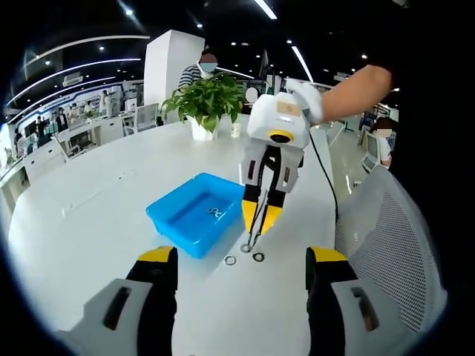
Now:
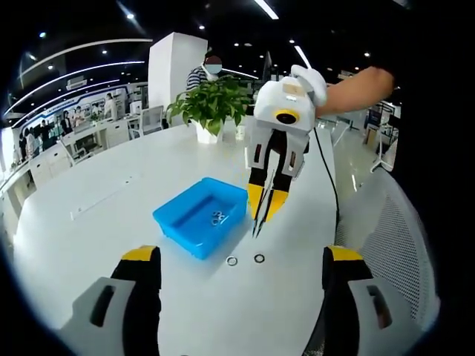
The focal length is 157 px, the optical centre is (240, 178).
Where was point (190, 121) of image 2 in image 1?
[186, 117]
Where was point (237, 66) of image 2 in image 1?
[233, 65]
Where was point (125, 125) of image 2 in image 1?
[119, 123]
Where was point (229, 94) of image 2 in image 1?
[226, 90]
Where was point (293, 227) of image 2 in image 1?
[292, 224]
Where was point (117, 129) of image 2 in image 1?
[112, 126]
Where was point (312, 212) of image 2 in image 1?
[311, 210]
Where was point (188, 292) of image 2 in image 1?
[184, 294]
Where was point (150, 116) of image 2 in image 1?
[145, 113]
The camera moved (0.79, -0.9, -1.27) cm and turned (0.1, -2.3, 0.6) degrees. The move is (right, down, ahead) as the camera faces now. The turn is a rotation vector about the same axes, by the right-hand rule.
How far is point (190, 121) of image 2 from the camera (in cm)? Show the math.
Match in image 1: (186, 117)
Lens distortion: too large to triangulate
Depth ~ 72.8 cm
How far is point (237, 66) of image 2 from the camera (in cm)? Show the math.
Match in image 1: (233, 65)
Lens distortion: too large to triangulate
Depth ~ 420.6 cm
